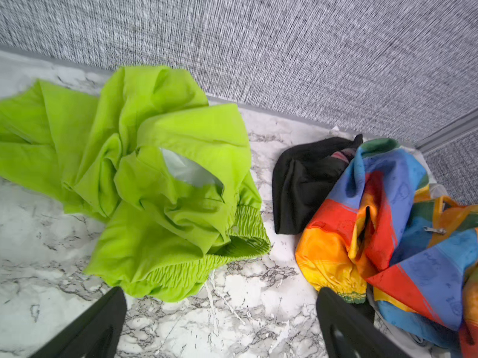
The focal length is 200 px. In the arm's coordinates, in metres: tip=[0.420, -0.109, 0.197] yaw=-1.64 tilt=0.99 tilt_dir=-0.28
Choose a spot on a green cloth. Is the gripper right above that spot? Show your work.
Green cloth: at (161, 236)
Where the gripper would land: (172, 297)
Gap right in the picture ≈ -0.024 m
Gap up in the picture ≈ 0.054 m
Picture right, in the arm's axes = (cos(yaw), sin(yaw)) = (cos(-1.64), sin(-1.64)) = (-0.069, -0.998)
Picture up, in the arm's axes = (-sin(yaw), cos(yaw)) = (0.998, -0.069)
Move = gap right · picture right + gap up · picture up = -0.024 · (-0.069, -0.998) + 0.054 · (0.998, -0.069) = (0.056, 0.020) m
New position = tip + move = (0.420, -0.109) + (0.056, 0.020) = (0.476, -0.089) m
Length of the move = √(0.056² + 0.020²) = 0.059 m
Lined up (within 0.02 m)? 0.059 ≥ 0.02, so no
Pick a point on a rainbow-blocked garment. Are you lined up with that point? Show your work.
Rainbow-blocked garment: at (366, 241)
Where the gripper would land: (172, 297)
Gap right in the picture ≈ 0.286 m
Gap up in the picture ≈ 0.070 m
Picture right, in the arm's axes = (cos(yaw), sin(yaw)) = (cos(-1.64), sin(-1.64)) = (-0.069, -0.998)
Picture up, in the arm's axes = (-sin(yaw), cos(yaw)) = (0.998, -0.069)
Move = gap right · picture right + gap up · picture up = 0.286 · (-0.069, -0.998) + 0.070 · (0.998, -0.069) = (0.050, -0.290) m
New position = tip + move = (0.420, -0.109) + (0.050, -0.290) = (0.470, -0.399) m
Length of the move = √(0.050² + (-0.290)²) = 0.294 m
Lined up (within 0.02 m)? 0.294 ≥ 0.02, so no
